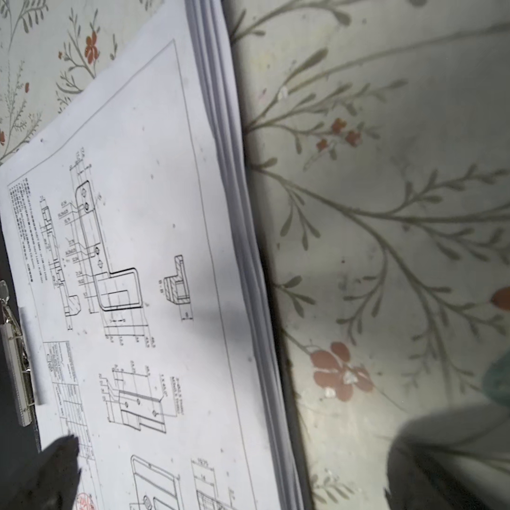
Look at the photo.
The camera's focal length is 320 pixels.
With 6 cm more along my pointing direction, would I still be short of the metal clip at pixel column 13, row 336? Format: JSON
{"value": true}
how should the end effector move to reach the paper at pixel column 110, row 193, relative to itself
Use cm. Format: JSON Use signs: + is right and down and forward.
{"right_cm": -5.8, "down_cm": -5.2, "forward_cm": 9.4}
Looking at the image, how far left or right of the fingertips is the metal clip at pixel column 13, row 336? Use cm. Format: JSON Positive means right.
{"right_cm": -16.9}
